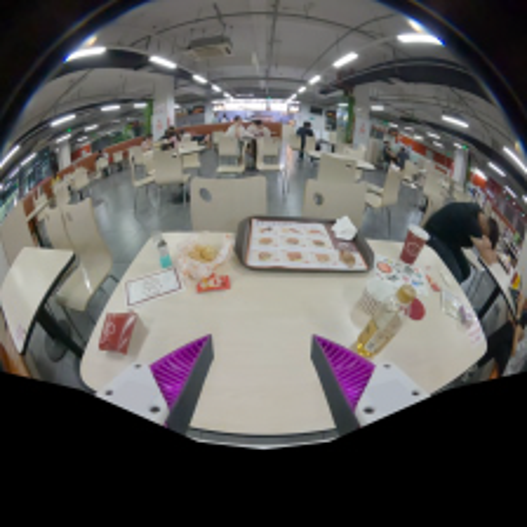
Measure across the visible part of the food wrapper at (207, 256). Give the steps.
Real size ~ 14.3 cm
Edge pixels: (177, 256), (229, 256)
Apparent size = 229 - 177 = 52 px
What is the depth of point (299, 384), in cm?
32.1
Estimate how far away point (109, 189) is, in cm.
351.7
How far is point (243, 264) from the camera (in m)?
0.55
